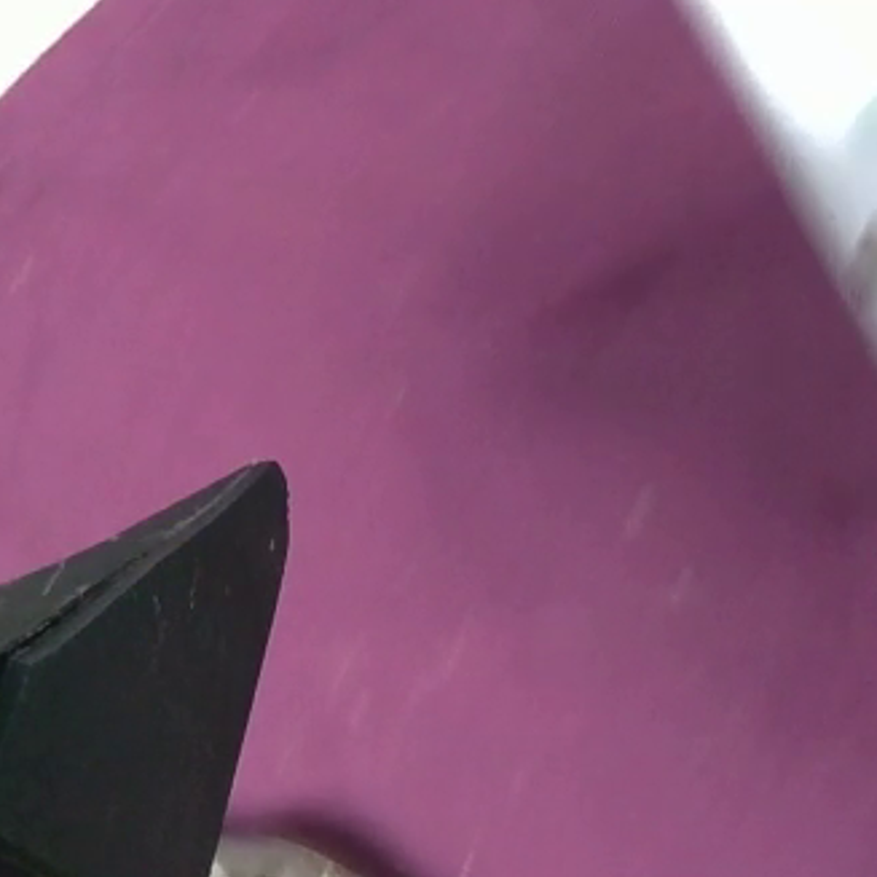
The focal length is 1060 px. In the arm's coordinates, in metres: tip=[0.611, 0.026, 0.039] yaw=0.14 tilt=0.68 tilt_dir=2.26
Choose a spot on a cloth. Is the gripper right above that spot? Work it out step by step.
Cloth: pixel (390, 199)
Where the gripper would land: (642, 440)
Offset right in the picture ≈ -0.042 m
Offset up in the picture ≈ 0.036 m
Picture right, in the arm's axes = (cos(yaw), sin(yaw)) = (cos(0.14), sin(0.14)) = (0.990, 0.140)
Picture up, in the arm's axes = (-sin(yaw), cos(yaw)) = (-0.140, 0.990)
Move = offset right · picture right + offset up · picture up = -0.042 · (0.990, 0.140) + 0.036 · (-0.140, 0.990) = (-0.047, 0.030) m
New position = tip + move = (0.611, 0.026) + (-0.047, 0.030) = (0.564, 0.056) m
Length of the move = √((-0.047)² + 0.030²) = 0.056 m
Lined up (within 0.02 m)? 0.056 ≥ 0.02, so no
